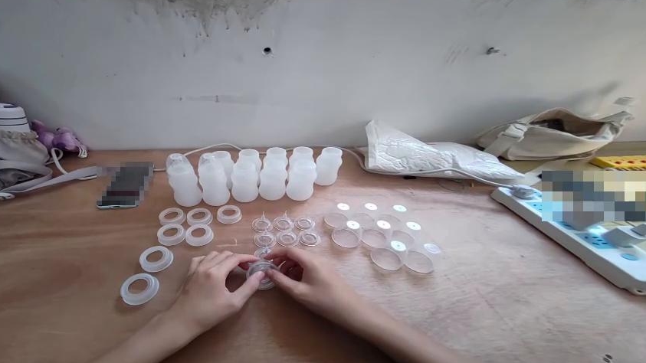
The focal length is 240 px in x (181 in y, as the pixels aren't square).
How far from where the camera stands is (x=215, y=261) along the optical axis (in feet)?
0.956

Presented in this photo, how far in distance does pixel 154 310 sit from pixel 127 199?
265mm

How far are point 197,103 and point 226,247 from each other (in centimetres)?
42.1

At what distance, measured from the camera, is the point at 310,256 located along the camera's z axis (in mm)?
311

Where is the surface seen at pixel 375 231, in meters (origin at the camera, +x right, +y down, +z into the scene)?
(0.083, 0.113, 0.466)

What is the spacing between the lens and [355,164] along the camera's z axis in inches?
24.55

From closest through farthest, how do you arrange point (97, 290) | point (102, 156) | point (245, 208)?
point (97, 290), point (245, 208), point (102, 156)

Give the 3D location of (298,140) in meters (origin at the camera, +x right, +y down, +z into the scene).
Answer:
(-0.065, -0.145, 0.647)

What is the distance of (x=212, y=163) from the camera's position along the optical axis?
1.215 feet

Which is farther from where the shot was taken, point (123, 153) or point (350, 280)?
point (123, 153)

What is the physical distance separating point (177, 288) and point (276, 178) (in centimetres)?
26.4

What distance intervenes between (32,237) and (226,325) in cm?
37.0

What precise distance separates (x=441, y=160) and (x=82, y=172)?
0.763m

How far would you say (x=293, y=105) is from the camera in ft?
1.851

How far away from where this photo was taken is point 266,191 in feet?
1.483

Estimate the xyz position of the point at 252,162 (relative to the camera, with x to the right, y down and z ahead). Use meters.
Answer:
(-0.121, -0.042, 0.406)

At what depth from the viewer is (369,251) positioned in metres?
0.418

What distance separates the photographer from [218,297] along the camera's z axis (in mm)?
259

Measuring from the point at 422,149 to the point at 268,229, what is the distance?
1.278ft

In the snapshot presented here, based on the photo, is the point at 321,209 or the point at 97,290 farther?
the point at 321,209

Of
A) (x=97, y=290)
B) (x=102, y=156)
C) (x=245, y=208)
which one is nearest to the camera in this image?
(x=97, y=290)

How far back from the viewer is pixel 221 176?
398 millimetres

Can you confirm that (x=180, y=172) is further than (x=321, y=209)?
No
